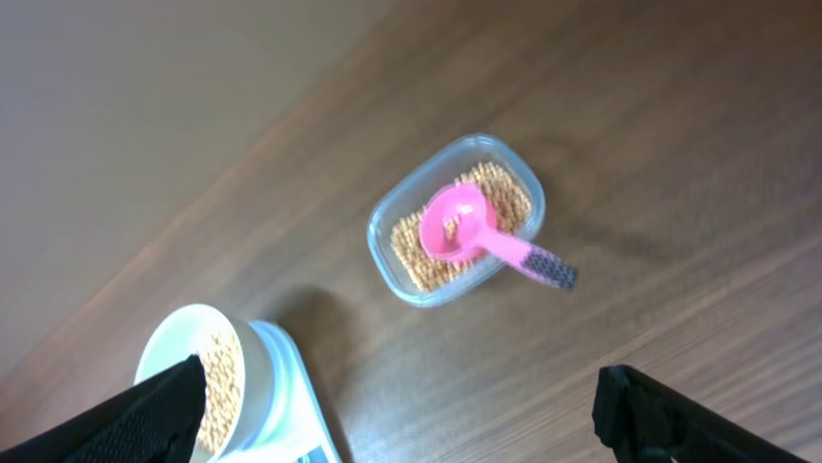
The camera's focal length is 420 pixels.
### Estimate the straight-line distance from the gripper tips to the pink plastic scoop @ (460,207). [millimetres] Tell me briefly.
My estimate: 326 millimeters.

### Report the distance the white bowl @ (195,320) lies ahead of the fingertips along the gripper's heading. [millimetres] Tell me briefly.
311 millimeters.

### Quick one: is the white bowl @ (195,320) leftward of the tool tip?
yes

